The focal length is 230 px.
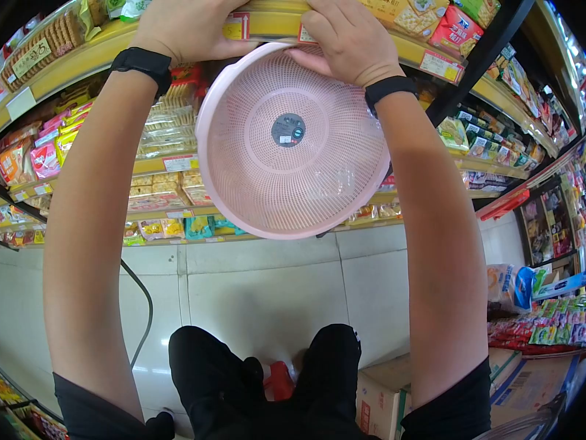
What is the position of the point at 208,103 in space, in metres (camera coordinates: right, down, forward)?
(-0.094, -0.132, 0.217)

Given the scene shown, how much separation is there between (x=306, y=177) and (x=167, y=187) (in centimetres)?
34.8

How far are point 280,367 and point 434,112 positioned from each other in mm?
1063

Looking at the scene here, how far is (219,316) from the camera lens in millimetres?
923

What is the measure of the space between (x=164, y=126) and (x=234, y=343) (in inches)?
36.93

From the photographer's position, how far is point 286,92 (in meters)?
0.333

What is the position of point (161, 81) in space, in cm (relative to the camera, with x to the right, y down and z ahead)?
(-12.3, -13.2, 15.7)

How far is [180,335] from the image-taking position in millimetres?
516

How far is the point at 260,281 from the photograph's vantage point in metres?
1.015

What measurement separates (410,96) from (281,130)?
0.229 metres

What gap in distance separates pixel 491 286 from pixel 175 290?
1.764 meters

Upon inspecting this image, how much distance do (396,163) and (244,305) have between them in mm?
931

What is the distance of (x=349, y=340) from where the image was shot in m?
0.621

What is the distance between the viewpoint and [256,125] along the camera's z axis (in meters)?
0.350

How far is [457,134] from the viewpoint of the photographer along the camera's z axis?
482 mm

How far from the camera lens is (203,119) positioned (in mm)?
226

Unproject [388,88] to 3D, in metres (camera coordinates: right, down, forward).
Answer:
(0.113, -0.150, 0.212)

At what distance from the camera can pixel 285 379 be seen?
76.4 cm
